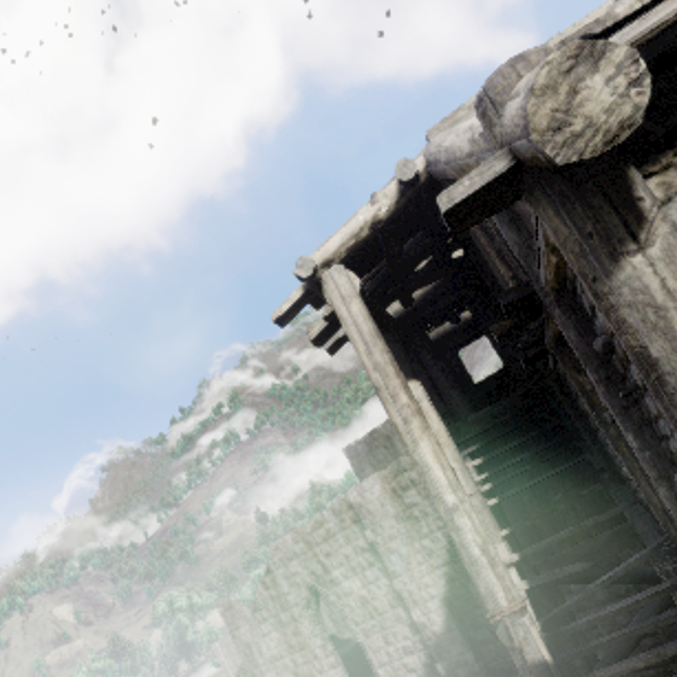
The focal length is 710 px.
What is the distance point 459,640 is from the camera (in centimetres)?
2037

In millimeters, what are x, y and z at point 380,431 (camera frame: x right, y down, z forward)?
(2391, 6166, 46340)

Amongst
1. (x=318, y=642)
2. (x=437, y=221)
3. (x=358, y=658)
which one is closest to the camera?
(x=437, y=221)

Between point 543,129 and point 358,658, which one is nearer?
point 543,129

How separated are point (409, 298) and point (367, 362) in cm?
433

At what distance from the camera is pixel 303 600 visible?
79.5ft

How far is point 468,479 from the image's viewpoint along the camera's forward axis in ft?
37.4

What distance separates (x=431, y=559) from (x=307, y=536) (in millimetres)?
4749

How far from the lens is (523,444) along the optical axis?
1353 centimetres

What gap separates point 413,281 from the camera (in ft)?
42.7

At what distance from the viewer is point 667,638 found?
56.8 ft

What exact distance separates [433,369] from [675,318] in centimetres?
1018

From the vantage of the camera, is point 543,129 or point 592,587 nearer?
point 543,129

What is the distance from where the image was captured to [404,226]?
12.0 m

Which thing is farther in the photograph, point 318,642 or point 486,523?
point 318,642

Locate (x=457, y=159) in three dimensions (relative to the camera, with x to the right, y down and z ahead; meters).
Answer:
(1.07, -1.68, 7.36)

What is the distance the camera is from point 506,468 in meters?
13.5

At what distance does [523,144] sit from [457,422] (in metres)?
10.2

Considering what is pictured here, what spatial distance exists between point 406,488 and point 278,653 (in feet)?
29.1

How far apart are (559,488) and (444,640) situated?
9.68 metres

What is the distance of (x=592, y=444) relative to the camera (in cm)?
1111

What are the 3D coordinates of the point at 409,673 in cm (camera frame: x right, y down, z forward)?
(210, 1052, 2183)

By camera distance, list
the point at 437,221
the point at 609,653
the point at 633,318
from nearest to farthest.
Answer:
the point at 633,318, the point at 437,221, the point at 609,653
